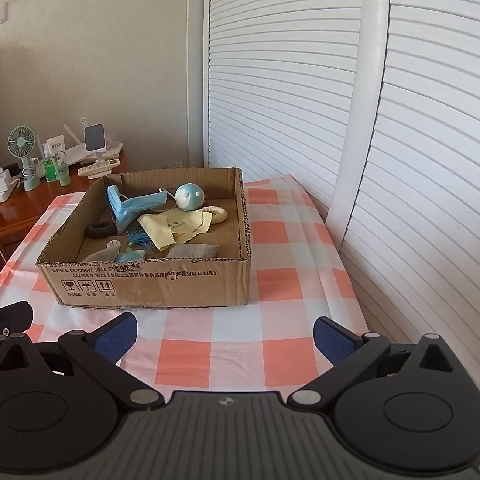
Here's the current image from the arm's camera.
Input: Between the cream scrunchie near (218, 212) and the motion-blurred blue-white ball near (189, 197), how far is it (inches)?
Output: 2.1
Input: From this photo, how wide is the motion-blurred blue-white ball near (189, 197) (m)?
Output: 0.048
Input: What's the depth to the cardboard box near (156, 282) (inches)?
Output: 11.4
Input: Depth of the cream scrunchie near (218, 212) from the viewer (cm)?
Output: 44.4
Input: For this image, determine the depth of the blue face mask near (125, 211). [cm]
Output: 39.0
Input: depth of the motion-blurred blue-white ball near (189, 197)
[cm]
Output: 43.3
